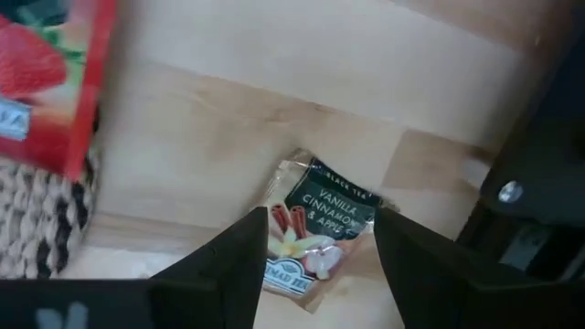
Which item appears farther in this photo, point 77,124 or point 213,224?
point 213,224

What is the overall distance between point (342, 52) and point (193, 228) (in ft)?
0.32

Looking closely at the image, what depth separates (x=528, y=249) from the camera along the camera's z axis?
0.13m

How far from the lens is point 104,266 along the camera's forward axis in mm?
135

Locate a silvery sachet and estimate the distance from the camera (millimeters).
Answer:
(314, 239), 138 millimeters

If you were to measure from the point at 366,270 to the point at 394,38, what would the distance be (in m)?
0.11

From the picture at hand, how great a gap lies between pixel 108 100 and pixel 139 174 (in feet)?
0.10

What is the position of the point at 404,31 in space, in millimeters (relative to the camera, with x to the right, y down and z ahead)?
(41, -50, 111)

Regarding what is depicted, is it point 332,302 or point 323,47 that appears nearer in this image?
point 323,47

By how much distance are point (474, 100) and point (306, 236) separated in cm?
9.4

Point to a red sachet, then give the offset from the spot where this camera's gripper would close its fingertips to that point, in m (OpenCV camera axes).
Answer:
(46, 74), offset (-0.091, -0.048, -0.014)

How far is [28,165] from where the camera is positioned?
0.11 m

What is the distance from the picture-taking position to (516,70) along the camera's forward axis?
0.12 metres

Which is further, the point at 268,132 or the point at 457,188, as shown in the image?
the point at 457,188

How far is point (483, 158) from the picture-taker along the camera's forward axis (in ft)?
0.45

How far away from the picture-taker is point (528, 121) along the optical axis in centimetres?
10.6

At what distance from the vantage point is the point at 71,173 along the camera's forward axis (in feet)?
0.35

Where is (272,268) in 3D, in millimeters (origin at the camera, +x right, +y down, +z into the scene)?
(-10, 48, 141)

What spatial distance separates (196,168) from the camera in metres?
0.12
